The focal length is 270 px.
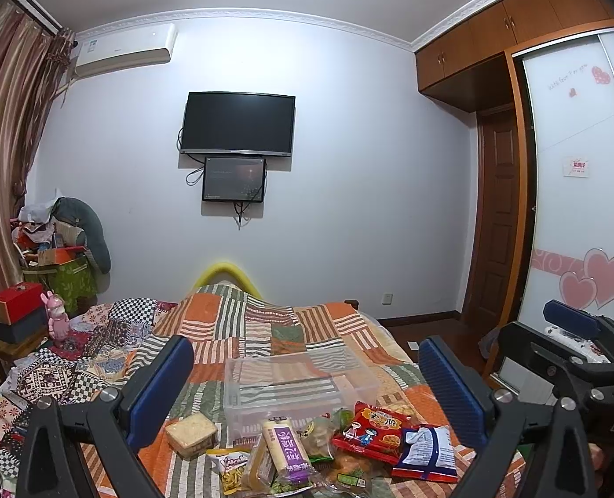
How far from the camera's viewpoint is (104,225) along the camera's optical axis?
59.01 inches

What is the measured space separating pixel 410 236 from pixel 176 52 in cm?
235.9

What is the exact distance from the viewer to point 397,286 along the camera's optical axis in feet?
7.039

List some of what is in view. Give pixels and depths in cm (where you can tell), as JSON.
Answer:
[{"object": "clear plastic bin", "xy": [301, 387]}, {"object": "wrapped bread square", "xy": [191, 433], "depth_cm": 31.7}, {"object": "white-and-blue bag", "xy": [427, 452], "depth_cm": 24.5}, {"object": "pink toy", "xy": [57, 316]}, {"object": "red noodle pack", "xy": [370, 431], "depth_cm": 30.0}, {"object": "bed", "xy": [261, 322], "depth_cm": 88.3}]

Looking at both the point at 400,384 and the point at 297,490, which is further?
the point at 400,384

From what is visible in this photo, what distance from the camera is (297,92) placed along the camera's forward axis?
170.3 centimetres

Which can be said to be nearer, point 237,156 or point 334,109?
point 237,156

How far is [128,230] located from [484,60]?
264.7cm

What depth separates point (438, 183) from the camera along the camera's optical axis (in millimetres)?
2090

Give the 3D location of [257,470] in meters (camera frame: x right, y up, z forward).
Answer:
(-0.061, -0.270, 0.243)

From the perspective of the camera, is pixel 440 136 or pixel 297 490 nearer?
pixel 297 490

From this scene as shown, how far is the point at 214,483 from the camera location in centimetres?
25.1

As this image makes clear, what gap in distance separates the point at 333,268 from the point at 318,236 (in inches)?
10.51

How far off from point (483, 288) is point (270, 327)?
6.744ft

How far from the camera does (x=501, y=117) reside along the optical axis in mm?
1716

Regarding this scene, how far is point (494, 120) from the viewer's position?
1.806m

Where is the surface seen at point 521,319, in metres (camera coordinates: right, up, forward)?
(1.153, -0.366, 1.075)

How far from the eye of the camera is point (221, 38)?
1.492m
